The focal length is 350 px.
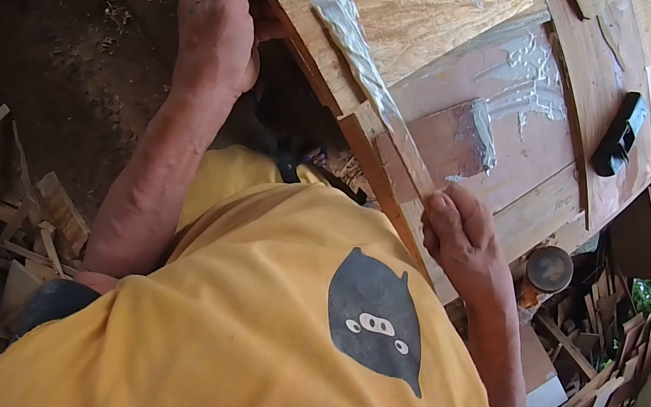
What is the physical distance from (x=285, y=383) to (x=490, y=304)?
22.3 cm

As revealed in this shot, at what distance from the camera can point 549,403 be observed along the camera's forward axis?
5.130 ft

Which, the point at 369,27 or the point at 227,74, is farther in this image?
the point at 369,27

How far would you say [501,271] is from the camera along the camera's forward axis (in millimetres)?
290

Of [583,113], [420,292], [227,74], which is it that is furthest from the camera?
[583,113]

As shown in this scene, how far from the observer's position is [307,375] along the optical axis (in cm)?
15.9

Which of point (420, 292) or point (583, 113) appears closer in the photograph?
point (420, 292)

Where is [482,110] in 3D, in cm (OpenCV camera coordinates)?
(23.7, -14.5, 47.9)

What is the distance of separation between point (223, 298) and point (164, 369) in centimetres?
5.8

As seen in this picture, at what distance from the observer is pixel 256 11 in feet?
0.877

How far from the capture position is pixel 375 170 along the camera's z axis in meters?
0.507

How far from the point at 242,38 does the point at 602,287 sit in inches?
96.73

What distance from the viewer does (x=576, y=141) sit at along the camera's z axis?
52.8cm

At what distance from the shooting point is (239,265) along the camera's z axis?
22.3cm

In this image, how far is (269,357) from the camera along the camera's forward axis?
16.1 centimetres

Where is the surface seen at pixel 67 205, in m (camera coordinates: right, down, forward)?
(-0.974, -0.014, 1.059)

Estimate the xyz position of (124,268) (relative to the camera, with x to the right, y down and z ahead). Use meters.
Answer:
(-0.183, 0.056, 0.277)

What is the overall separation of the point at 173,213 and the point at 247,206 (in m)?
0.073

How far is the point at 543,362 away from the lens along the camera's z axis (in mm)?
1656

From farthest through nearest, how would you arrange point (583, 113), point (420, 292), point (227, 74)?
point (583, 113) > point (420, 292) > point (227, 74)

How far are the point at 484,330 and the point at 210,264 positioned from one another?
0.262 meters

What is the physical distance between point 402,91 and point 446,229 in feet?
0.757

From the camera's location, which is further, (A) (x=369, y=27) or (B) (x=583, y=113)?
(B) (x=583, y=113)
